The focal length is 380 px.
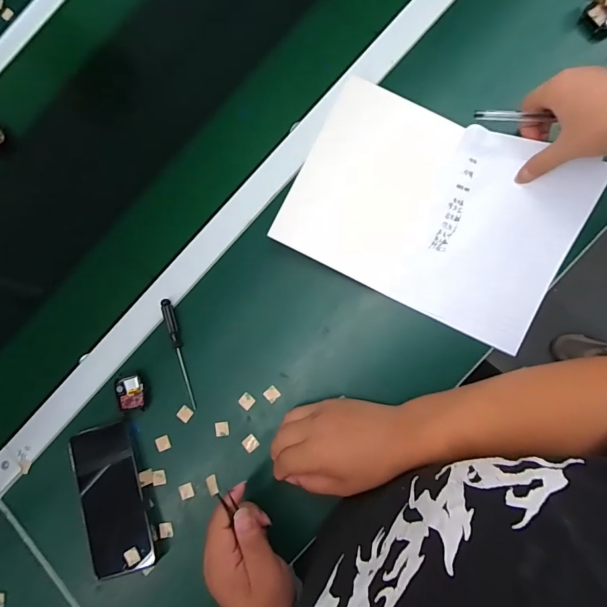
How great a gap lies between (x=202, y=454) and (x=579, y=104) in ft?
1.68

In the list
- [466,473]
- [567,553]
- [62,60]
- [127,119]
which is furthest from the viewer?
[127,119]

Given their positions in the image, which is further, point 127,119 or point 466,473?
point 127,119

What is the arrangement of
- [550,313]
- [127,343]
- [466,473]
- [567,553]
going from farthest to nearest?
[550,313], [127,343], [466,473], [567,553]

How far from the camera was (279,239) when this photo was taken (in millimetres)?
428

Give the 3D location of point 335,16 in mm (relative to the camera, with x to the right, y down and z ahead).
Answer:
(40, -353, 468)

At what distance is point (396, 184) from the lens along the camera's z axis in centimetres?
43.6

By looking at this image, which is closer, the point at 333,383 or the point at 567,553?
the point at 567,553

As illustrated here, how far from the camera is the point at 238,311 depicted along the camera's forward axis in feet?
1.49

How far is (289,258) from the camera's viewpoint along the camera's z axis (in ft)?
1.44

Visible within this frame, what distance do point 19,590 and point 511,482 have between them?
2.058 ft

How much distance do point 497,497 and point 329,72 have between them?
18.75 inches

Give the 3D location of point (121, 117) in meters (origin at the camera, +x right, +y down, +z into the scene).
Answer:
(-0.345, -0.352, 0.723)

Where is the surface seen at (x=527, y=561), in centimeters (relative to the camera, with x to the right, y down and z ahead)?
(11.4, 13.1, 19.3)

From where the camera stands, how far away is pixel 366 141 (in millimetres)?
439

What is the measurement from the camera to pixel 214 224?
0.47 meters

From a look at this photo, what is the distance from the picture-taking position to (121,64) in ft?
2.25

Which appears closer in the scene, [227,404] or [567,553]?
[567,553]

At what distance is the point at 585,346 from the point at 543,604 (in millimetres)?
1045

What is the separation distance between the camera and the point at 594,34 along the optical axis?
425 mm

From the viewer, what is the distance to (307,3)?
46.4 cm

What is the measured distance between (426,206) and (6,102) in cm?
61.2

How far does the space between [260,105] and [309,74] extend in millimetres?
71
